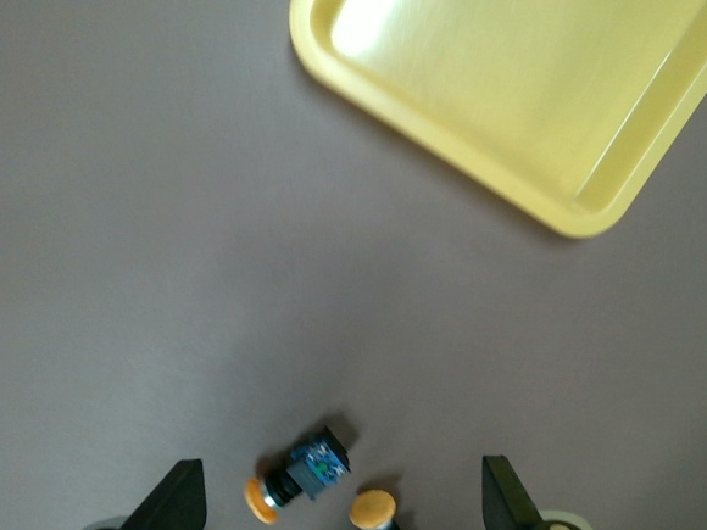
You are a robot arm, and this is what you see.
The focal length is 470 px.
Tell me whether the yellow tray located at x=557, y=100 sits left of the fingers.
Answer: No.
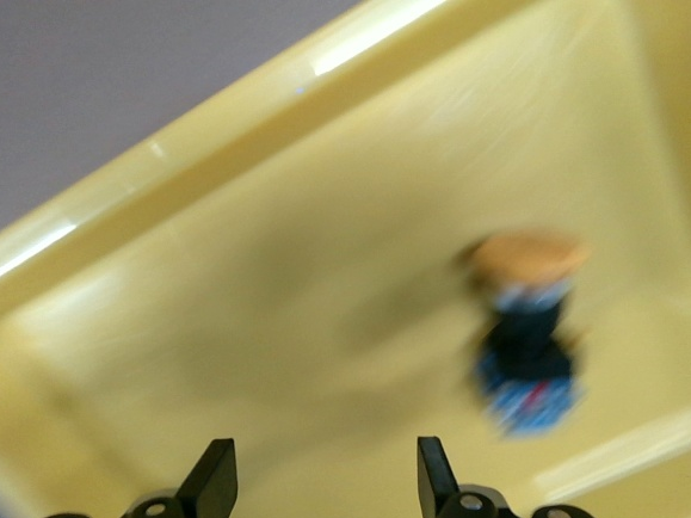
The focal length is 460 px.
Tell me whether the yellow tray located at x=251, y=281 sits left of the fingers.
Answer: Yes.
